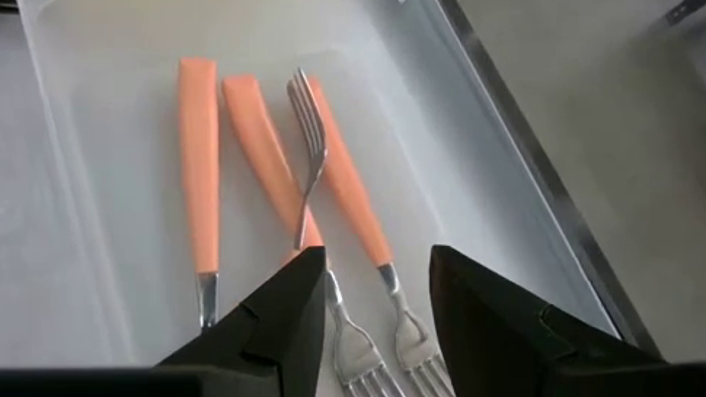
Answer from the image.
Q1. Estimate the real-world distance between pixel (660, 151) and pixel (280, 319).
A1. It comes to 2.26m.

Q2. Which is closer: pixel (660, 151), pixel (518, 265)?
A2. Pixel (518, 265) is in front.

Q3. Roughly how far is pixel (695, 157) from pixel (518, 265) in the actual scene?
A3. Close to 2.23m.

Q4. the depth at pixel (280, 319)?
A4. 0.07m, roughly.

